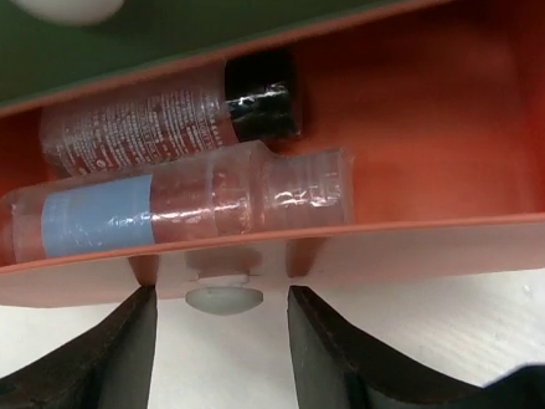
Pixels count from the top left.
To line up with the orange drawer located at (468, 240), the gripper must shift right.
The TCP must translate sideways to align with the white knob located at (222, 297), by 0.1cm right.
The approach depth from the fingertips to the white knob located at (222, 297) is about 0.6cm.
